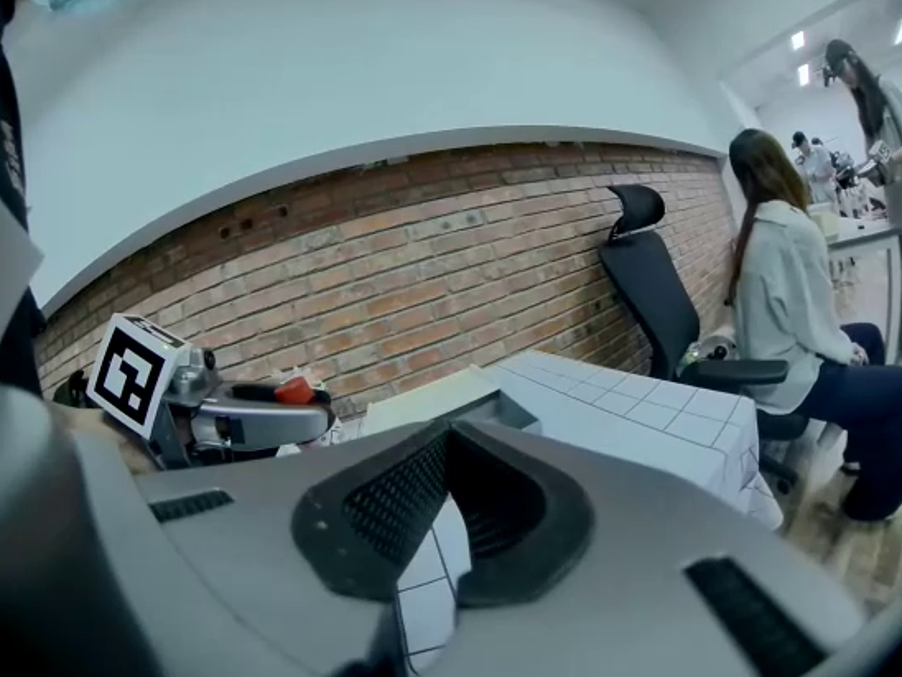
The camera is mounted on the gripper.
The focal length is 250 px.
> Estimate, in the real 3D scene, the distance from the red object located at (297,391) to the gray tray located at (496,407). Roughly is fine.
I get 35 centimeters.
